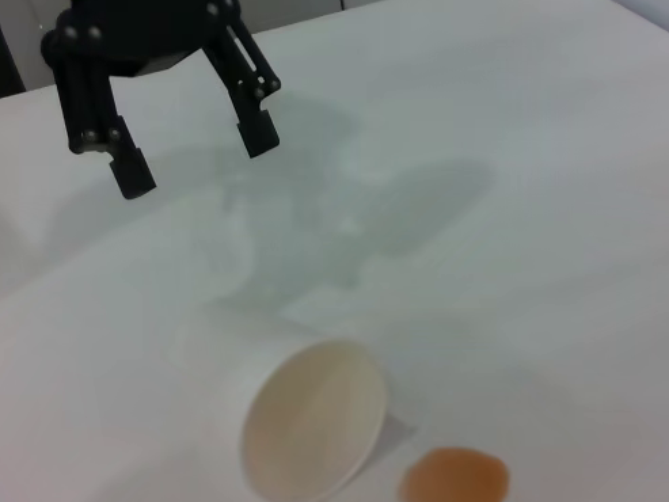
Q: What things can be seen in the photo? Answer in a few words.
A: gripper, pale cup-like object, rounded object, tabletop
Q: Work out how far the point seen at x=467, y=501 is from the camera's viewpoint.
A: The z-distance from the camera to the point seen at x=467, y=501 is 0.347 m.
Q: Compare pixel x=455, y=139 with pixel x=148, y=482: which one is closer to the camera?
A: Comparing how far pixel x=455, y=139 and pixel x=148, y=482 are from the camera, the nearer is pixel x=148, y=482.
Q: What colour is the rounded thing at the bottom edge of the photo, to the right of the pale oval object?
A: orange-brown
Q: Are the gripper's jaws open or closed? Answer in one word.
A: open
